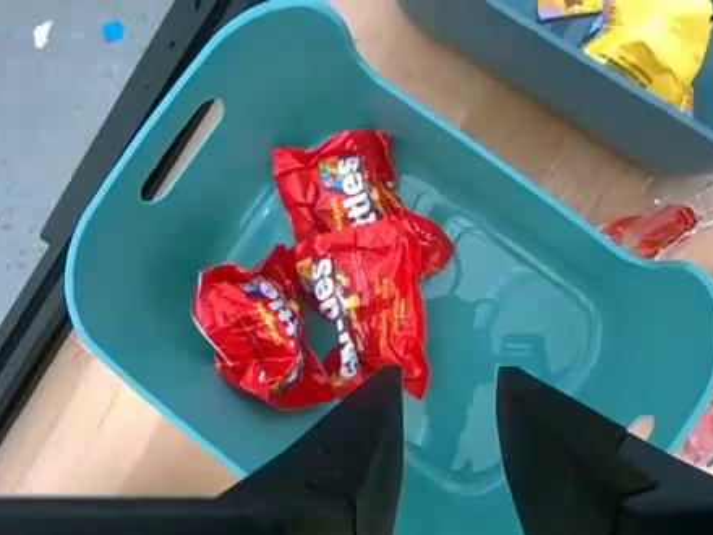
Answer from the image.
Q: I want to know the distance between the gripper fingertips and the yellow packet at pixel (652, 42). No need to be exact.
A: 19 centimetres
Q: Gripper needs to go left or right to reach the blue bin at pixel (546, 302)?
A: right
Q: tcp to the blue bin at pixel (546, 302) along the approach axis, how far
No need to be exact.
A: 13 centimetres
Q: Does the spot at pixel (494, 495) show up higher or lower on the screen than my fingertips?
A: lower
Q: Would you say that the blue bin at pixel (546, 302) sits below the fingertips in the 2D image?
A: no
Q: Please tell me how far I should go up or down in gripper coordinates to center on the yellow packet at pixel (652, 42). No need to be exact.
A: up by 8 centimetres
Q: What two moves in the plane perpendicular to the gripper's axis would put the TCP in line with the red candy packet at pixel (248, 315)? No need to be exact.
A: left by 7 centimetres, then down by 2 centimetres
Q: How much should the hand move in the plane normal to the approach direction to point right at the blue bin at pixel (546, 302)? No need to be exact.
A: right by 5 centimetres, then down by 3 centimetres
